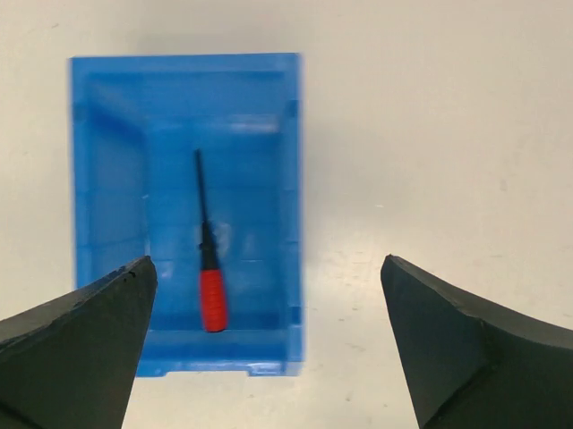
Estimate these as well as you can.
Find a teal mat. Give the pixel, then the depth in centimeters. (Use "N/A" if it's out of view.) N/A
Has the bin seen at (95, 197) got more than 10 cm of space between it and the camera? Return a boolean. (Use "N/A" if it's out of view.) true
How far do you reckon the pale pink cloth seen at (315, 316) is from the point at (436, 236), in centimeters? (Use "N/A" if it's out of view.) N/A
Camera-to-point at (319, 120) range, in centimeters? It's roughly 36.7 cm from the lens.
